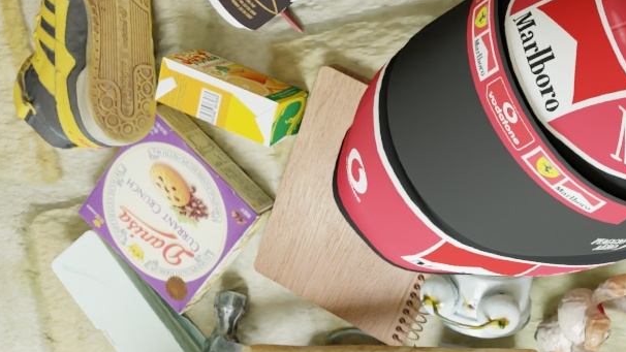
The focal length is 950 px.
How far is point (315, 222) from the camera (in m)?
0.82
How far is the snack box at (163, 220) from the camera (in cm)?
89.5
